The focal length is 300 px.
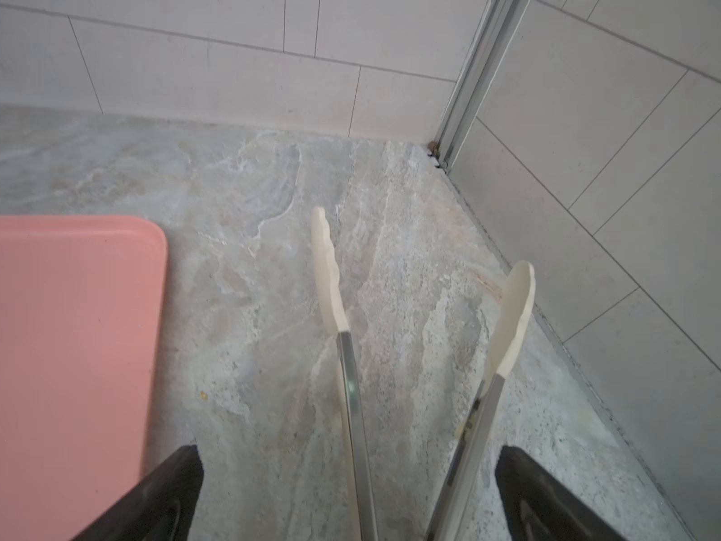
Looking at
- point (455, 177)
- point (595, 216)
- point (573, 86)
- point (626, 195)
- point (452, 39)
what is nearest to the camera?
point (626, 195)

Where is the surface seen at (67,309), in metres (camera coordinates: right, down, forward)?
(-0.186, 0.023, 0.182)

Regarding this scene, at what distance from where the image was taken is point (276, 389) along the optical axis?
18.4 cm

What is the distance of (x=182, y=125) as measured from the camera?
1.160 ft

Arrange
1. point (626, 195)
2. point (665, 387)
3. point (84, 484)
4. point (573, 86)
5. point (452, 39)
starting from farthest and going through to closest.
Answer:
point (452, 39)
point (573, 86)
point (626, 195)
point (665, 387)
point (84, 484)

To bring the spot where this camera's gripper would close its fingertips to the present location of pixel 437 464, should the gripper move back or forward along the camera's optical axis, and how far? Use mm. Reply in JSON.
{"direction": "forward", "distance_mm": 88}

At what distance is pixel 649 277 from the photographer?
0.267 meters

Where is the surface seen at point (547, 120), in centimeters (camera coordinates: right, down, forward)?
(20.3, -15.2, 35.6)

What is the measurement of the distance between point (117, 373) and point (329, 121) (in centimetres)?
38.3

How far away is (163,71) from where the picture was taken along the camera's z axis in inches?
13.91

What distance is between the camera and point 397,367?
0.705 feet

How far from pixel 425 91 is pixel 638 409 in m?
0.418

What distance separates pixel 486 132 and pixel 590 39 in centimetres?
13.5

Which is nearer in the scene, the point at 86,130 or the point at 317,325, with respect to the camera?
the point at 317,325

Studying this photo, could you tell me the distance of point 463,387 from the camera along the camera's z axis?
0.712ft

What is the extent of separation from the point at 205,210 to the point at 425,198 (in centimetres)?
23.8

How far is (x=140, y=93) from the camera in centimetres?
36.1

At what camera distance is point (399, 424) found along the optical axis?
189 mm

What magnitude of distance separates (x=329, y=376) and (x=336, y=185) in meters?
0.212

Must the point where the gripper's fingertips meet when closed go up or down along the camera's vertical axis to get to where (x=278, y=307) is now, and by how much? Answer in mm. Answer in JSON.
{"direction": "up", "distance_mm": 30}

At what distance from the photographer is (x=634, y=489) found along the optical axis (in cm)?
19.9

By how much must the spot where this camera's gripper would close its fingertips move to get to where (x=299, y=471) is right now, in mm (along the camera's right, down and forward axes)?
(-28, 46, 68)

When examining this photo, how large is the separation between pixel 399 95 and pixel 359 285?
0.307 meters

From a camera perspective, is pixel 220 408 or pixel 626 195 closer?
pixel 220 408

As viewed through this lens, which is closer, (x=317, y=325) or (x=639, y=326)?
(x=317, y=325)

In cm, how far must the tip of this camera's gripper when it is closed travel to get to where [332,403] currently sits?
10.0

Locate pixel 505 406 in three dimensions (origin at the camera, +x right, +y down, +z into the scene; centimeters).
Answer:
(10.2, 9.1, 21.6)
